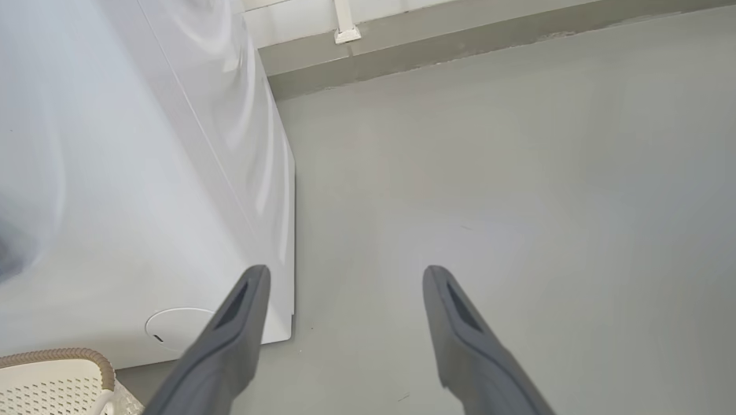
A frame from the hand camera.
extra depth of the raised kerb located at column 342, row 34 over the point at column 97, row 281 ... 23.8 inches.
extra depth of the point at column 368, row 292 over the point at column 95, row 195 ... 9.3 inches.
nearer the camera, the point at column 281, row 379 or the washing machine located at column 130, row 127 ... The washing machine located at column 130, row 127.
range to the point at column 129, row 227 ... 11.9 inches.
